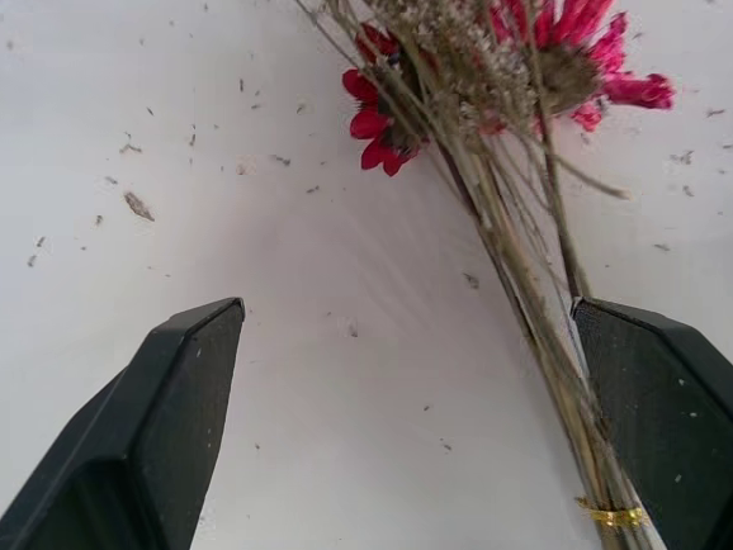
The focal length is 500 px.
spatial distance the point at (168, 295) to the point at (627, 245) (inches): 6
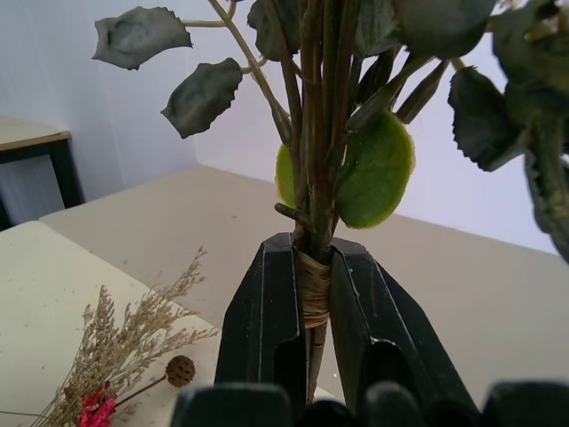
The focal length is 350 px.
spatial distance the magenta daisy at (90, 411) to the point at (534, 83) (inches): 13
